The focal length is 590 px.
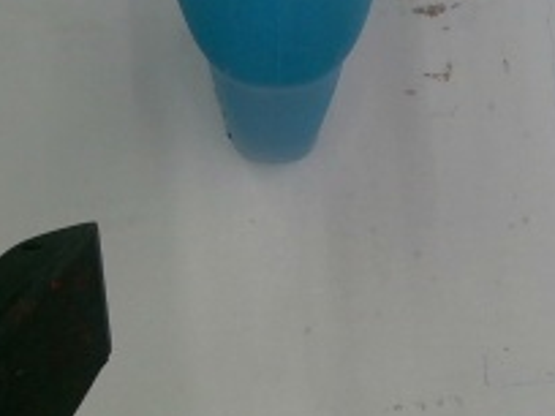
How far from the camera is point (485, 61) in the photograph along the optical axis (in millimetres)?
295

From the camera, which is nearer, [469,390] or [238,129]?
[238,129]

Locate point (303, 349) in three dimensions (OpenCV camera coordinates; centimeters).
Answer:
(1.3, 6.8, 28.3)

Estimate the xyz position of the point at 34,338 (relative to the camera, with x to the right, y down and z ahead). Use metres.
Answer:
(-0.030, 0.016, 0.075)

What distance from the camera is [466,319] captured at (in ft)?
0.932

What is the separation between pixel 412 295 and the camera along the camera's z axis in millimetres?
285

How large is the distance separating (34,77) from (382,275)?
7.67 inches

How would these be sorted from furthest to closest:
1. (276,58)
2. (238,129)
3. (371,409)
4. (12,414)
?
(371,409) → (238,129) → (276,58) → (12,414)

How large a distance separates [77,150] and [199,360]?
117 mm

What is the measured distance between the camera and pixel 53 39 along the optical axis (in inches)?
11.63

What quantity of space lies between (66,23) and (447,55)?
0.189m

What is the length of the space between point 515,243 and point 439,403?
87mm

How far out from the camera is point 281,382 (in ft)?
0.924

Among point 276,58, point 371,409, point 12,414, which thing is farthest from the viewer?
point 371,409

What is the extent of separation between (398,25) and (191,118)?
4.47 inches

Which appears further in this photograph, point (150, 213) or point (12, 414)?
point (150, 213)

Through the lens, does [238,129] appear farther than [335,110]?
No

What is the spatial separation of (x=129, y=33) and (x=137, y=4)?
1.6 cm

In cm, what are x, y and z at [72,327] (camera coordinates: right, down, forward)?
(-2.9, 1.7, 8.4)

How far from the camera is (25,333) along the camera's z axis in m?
0.073

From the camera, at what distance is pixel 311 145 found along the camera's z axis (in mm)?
265

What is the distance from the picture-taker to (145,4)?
29.7 cm

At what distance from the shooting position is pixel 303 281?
286 millimetres
